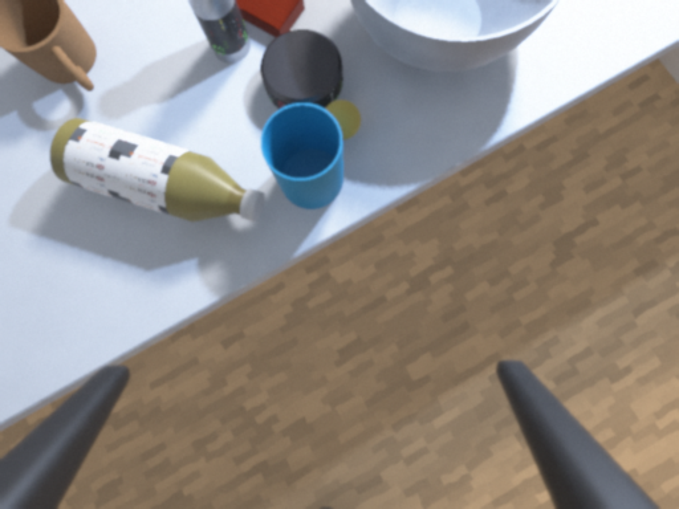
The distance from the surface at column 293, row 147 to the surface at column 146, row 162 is 14.1 centimeters.
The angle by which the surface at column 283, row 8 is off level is 1°.
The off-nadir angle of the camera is 10°.
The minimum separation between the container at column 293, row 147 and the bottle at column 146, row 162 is 1.6 centimeters.
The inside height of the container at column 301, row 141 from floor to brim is 9.1 centimeters.
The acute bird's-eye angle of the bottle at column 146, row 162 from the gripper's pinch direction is 19°.
